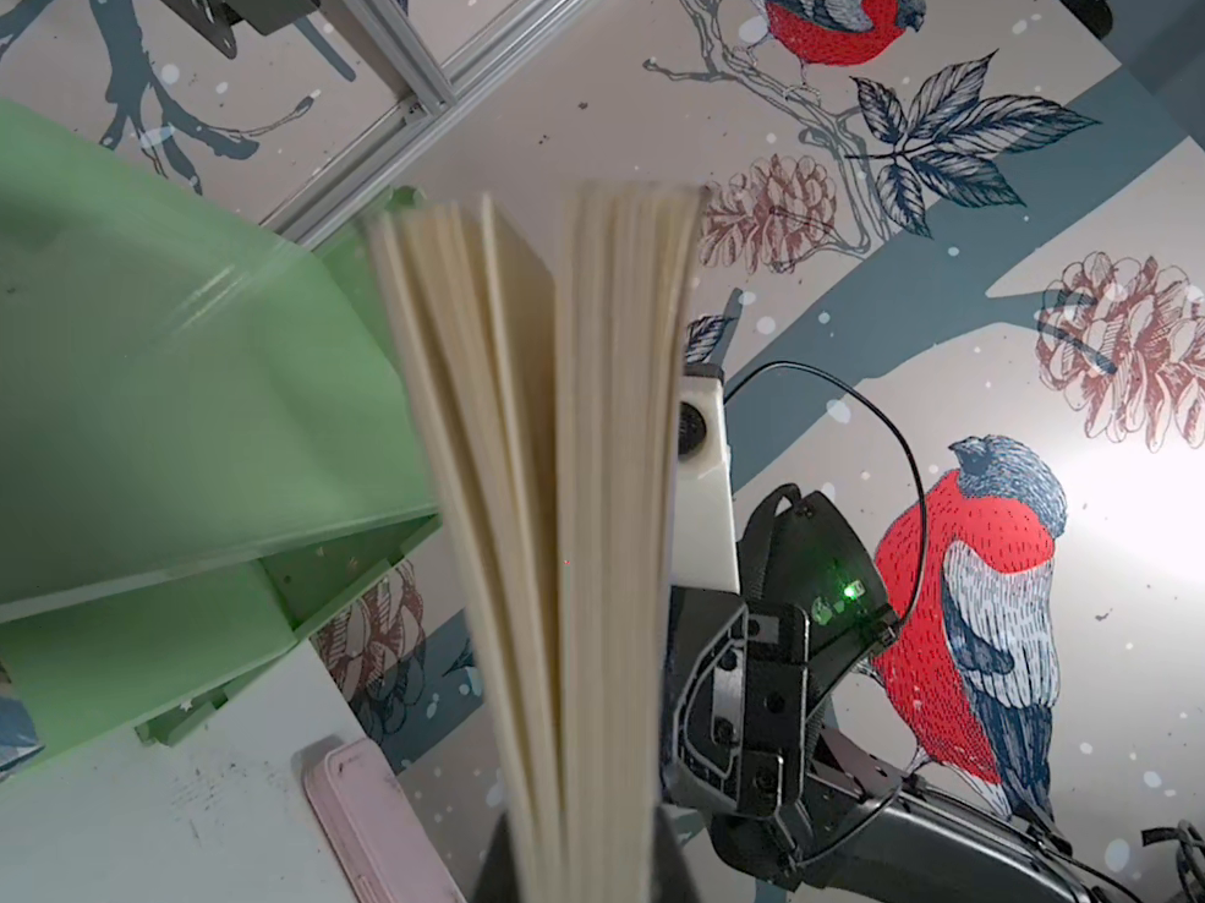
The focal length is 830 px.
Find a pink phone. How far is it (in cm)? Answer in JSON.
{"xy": [404, 887], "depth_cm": 65.3}
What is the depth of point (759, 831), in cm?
36.6
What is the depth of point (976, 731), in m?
0.760
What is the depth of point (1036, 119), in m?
0.779
